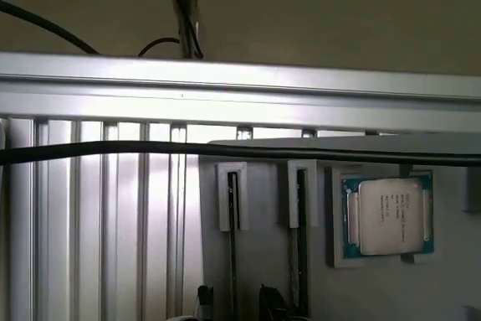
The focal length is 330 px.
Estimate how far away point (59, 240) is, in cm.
19.6
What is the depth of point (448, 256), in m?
0.20
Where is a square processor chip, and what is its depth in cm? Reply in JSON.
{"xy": [386, 211], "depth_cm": 18.2}
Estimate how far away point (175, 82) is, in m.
0.20
